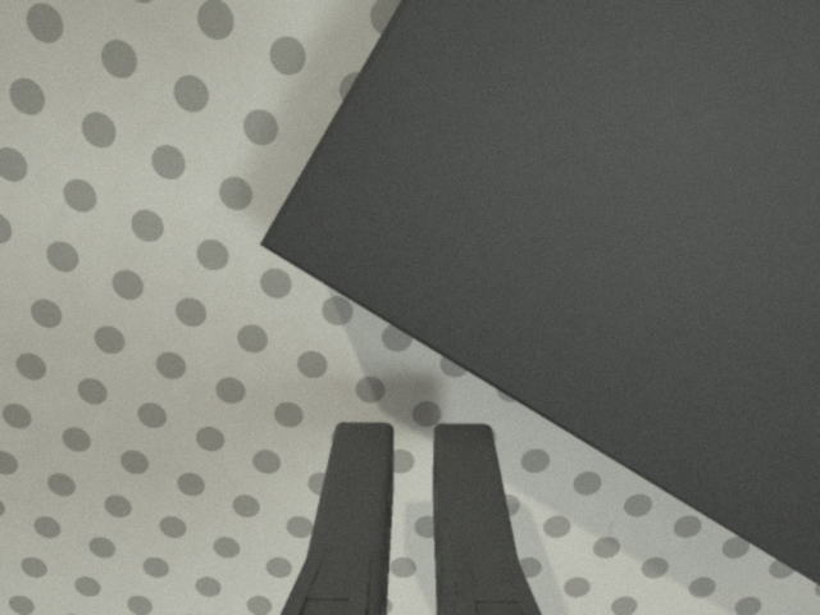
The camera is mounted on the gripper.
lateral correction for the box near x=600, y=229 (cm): right: 2.1
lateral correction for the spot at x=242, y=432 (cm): left: 2.9
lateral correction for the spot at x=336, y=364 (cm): left: 1.3
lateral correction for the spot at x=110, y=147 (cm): left: 4.3
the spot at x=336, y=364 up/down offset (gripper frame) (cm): up: 0.7
